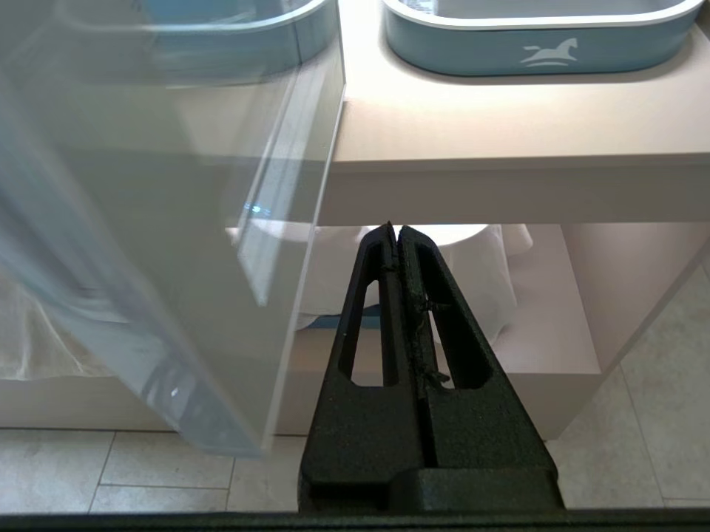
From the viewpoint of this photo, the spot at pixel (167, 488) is 1.15 metres away.
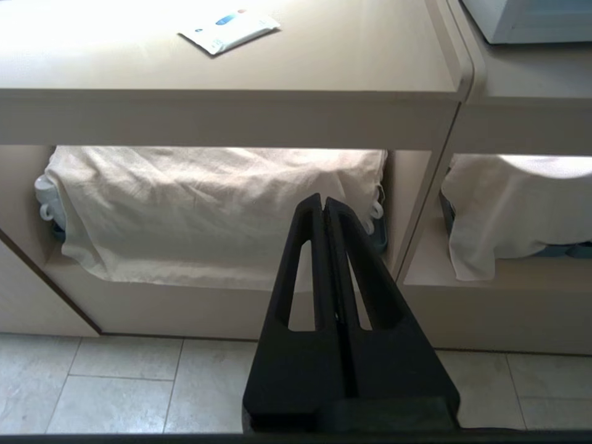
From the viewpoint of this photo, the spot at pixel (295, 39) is 0.58 metres away.
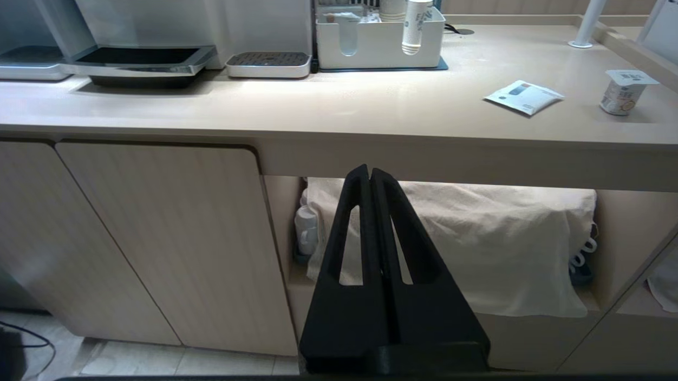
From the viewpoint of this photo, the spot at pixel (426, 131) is 0.60 metres away.
